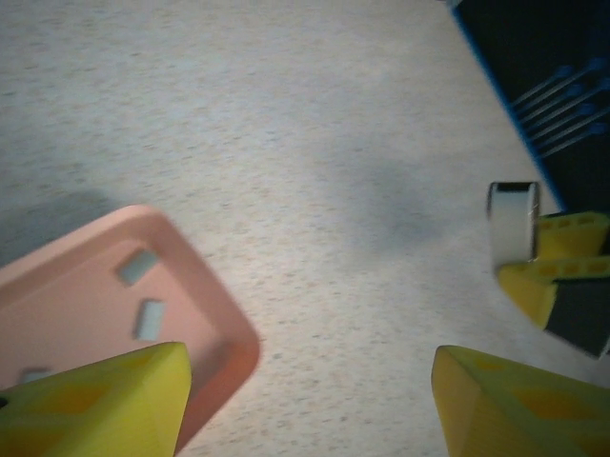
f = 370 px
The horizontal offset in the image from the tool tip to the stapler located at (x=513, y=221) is 121 mm to the right.
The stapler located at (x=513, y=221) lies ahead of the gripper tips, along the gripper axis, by 133 mm.
